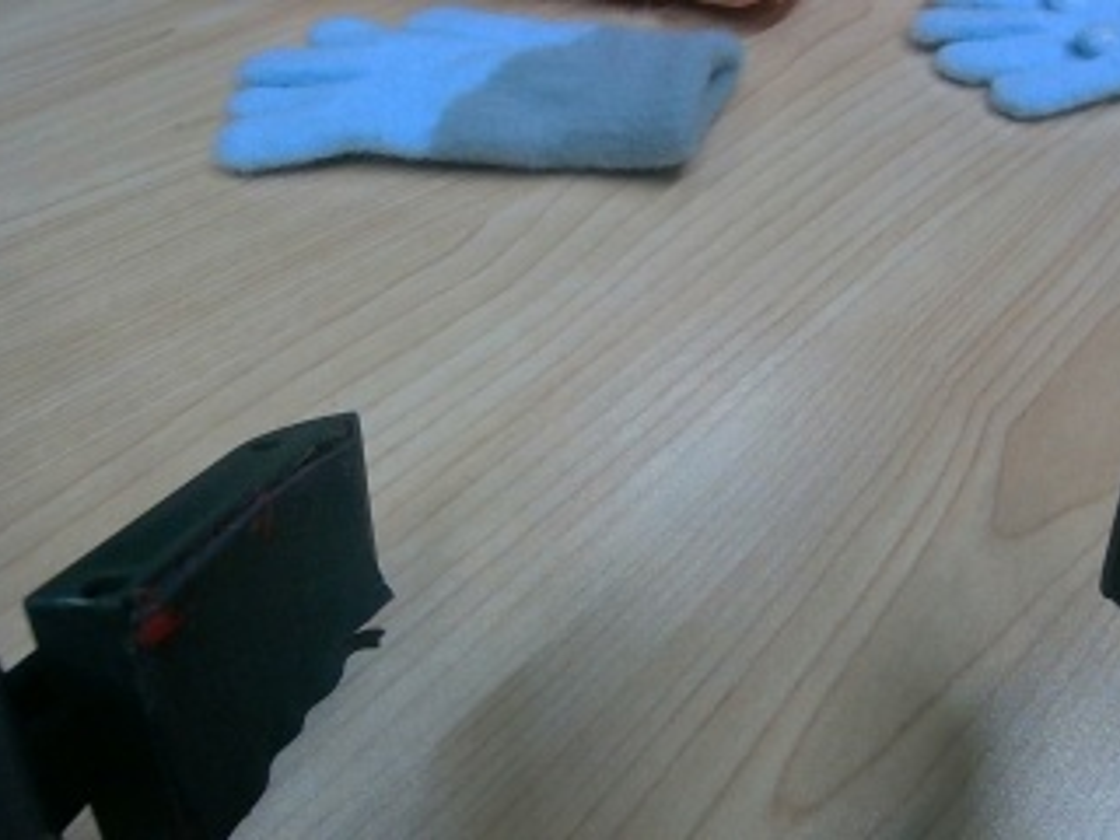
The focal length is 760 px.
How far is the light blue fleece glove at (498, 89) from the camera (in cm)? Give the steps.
Actual span ≈ 13.6 cm
Opposite edges: (239, 89), (733, 89)
Apparent span = 733 - 239 = 494 px
Distance = focal length * actual span / apparent span = 760 * 13.6 / 494 = 20.9 cm
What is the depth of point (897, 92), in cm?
21.5
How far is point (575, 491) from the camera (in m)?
0.134
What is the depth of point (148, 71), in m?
0.226
